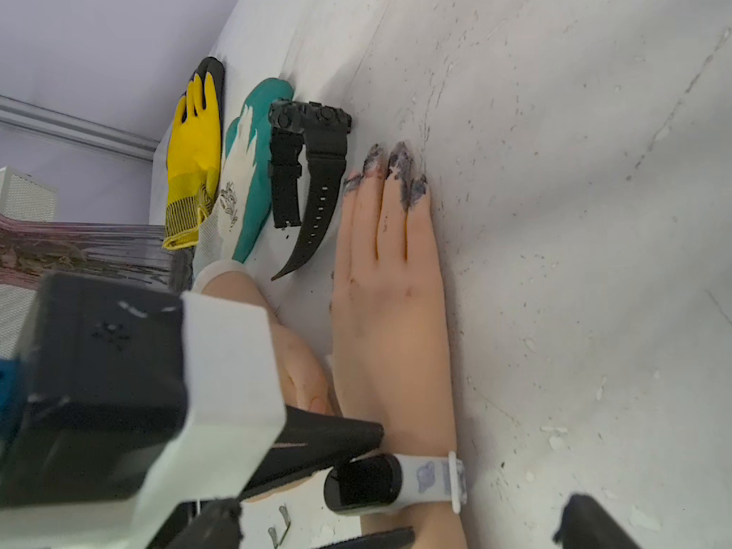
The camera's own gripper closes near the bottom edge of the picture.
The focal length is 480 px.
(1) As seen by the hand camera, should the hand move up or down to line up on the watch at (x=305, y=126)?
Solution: Up
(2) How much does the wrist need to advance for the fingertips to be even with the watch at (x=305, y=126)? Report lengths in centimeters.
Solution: About 25.6 centimetres
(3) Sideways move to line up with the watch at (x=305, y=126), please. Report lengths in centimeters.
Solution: Left by 6.2 centimetres
